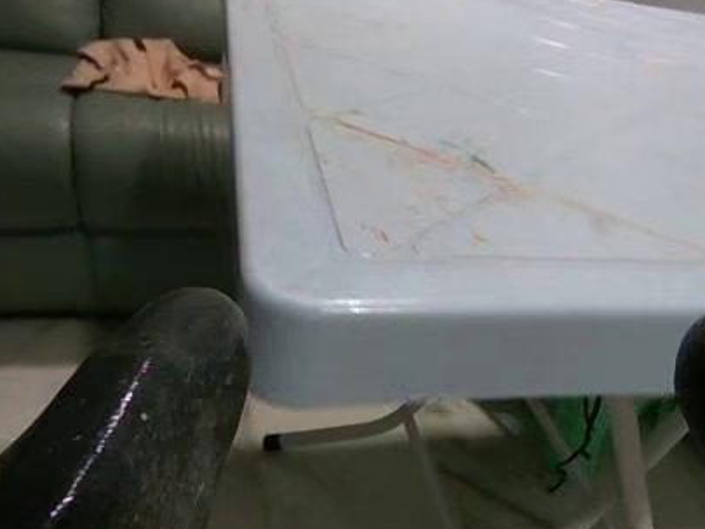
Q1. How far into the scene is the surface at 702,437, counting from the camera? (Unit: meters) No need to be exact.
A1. 0.09 m

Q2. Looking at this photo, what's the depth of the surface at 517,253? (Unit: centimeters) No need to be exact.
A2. 27 cm

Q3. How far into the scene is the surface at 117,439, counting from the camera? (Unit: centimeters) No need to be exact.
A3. 7 cm

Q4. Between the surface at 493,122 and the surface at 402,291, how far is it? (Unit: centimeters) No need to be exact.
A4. 21 cm

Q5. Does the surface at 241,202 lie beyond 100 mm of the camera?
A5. yes

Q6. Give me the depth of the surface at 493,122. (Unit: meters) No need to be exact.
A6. 0.41 m

